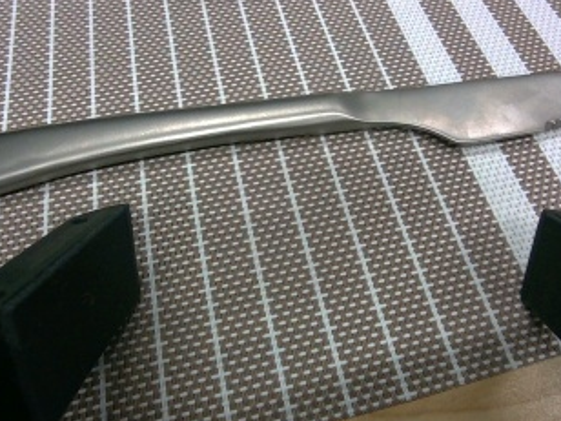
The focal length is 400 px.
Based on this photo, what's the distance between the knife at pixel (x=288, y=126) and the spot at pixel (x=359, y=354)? Approximately 0.061 metres.
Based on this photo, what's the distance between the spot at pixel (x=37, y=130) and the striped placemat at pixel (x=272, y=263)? Approximately 0.073 metres.
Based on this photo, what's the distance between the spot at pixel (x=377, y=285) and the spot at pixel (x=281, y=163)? Approximately 0.041 metres.
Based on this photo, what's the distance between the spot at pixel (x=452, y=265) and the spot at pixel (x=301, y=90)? Approximately 0.066 metres.
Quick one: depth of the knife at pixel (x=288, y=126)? Approximately 0.109 metres.
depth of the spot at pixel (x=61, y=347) Approximately 0.063 metres.
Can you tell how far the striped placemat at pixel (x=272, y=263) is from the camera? Approximately 0.098 metres.
